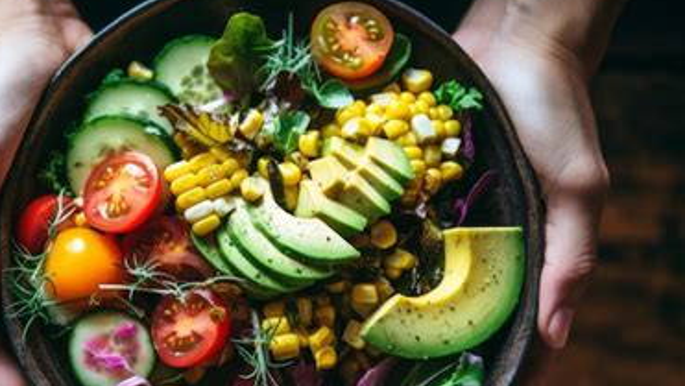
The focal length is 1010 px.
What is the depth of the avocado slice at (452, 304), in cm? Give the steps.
Edges: (517, 227), (404, 358)
Physical span ≈ 6.7 cm
Span in pixels = √((517 − 404)² + (358 − 227)²) = 173 px
Distance from the camera = focal length × physical span / span in pixels = 1010 × 6.7 / 173 = 39.1 cm
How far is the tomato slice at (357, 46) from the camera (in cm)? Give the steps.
Edges: (310, 40), (394, 40)
Physical span ≈ 3.4 cm
Span in pixels = 394 − 310 = 84 px
Distance from the camera = focal length × physical span / span in pixels = 1010 × 3.4 / 84 = 40.9 cm
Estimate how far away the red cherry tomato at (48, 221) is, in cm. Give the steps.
Edges: (70, 197), (22, 248)
Physical span ≈ 2.8 cm
Span in pixels = √((70 − 22)² + (248 − 197)²) = 70 px
Distance from the camera = focal length × physical span / span in pixels = 1010 × 2.8 / 70 = 40.4 cm
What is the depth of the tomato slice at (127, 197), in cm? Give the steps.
Edges: (124, 150), (123, 234)
Physical span ≈ 3.3 cm
Span in pixels = √((124 − 123)² + (234 − 150)²) = 84 px
Distance from the camera = focal length × physical span / span in pixels = 1010 × 3.3 / 84 = 39.7 cm
